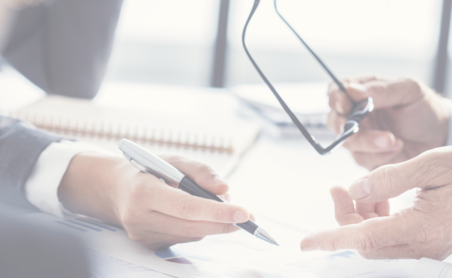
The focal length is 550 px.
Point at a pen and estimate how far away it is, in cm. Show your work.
Pixel: (178, 181)
Edges: (119, 143), (278, 244)
Apparent span = sqrt((278 - 119)^2 + (244 - 143)^2) = 188 px
Real span: about 11.9 cm
Distance from the camera = focal length * real span / apparent span = 550 * 11.9 / 188 = 34.8 cm
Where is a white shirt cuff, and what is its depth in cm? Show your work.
Pixel: (53, 174)
Edges: (35, 206), (71, 141)
Apparent span = sqrt((71 - 35)^2 + (206 - 141)^2) = 74 px
Real span: about 5.4 cm
Distance from the camera = focal length * real span / apparent span = 550 * 5.4 / 74 = 40.1 cm
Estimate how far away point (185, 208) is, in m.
0.333
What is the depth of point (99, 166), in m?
0.394
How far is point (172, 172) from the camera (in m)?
0.352
